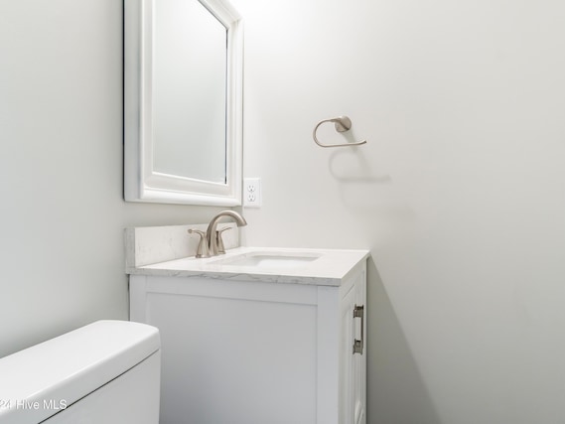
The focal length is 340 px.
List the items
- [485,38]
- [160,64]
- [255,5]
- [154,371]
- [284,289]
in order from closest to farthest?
[154,371]
[284,289]
[160,64]
[485,38]
[255,5]

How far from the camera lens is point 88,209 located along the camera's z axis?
0.82m

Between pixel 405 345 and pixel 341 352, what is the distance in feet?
2.10

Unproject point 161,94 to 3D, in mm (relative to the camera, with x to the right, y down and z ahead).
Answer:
(-369, -357, 1046)

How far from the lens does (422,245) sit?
50.9 inches

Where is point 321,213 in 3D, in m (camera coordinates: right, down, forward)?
(0.16, 0.01, 1.42)

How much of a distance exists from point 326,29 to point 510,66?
72 centimetres

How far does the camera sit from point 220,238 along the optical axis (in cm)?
125

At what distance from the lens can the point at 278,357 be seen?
81 cm

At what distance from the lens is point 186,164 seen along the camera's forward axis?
118cm

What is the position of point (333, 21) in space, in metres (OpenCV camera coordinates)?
(0.21, -0.79, 1.40)

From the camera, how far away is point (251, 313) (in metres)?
0.84

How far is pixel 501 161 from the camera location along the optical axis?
1.21 meters

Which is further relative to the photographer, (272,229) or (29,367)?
(272,229)

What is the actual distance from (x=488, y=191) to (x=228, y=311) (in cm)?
102

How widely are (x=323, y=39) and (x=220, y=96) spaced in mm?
493

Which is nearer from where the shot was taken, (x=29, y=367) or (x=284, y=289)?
(x=29, y=367)

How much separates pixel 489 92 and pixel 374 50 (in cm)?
46

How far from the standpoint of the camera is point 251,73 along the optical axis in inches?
59.9

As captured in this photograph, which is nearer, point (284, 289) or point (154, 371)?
point (154, 371)

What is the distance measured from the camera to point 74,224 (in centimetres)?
79

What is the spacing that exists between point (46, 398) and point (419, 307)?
3.90 feet

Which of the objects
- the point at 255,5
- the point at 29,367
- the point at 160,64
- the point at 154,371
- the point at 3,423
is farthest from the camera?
the point at 255,5
